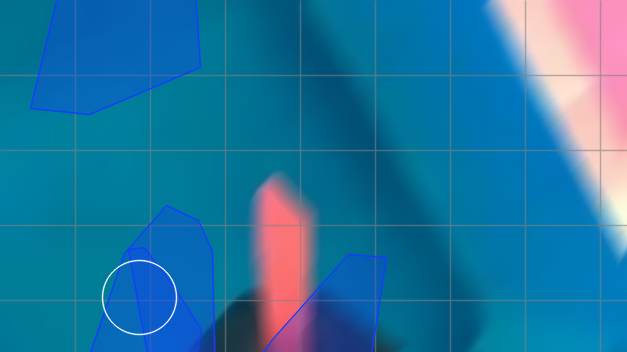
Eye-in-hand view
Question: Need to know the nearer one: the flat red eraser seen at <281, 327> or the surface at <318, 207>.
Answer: flat red eraser seen at <281, 327>

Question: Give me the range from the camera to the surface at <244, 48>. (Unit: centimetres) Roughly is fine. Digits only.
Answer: 19

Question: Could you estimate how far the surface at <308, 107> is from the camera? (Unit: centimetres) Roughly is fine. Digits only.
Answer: 20

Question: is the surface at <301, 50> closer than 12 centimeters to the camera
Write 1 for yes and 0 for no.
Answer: 0

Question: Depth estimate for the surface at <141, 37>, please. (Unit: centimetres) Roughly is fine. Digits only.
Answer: 18

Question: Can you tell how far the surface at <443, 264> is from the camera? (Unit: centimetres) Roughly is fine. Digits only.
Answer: 21

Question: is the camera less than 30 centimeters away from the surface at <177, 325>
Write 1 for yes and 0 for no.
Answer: 1

